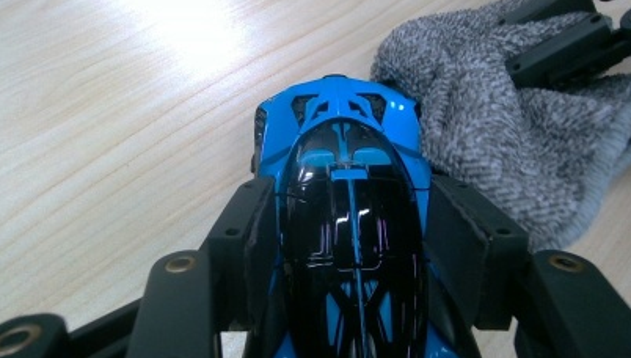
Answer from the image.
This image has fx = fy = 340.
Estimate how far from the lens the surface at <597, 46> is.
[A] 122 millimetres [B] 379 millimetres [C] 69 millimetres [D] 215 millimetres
A
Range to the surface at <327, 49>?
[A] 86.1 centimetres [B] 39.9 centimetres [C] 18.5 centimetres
C
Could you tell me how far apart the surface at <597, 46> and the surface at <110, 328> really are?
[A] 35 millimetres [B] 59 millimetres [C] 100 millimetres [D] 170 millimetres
D
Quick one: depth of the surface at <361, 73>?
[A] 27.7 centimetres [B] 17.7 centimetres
B
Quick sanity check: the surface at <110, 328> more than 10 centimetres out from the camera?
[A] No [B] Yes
A
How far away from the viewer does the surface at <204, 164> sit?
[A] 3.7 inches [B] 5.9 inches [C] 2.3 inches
B
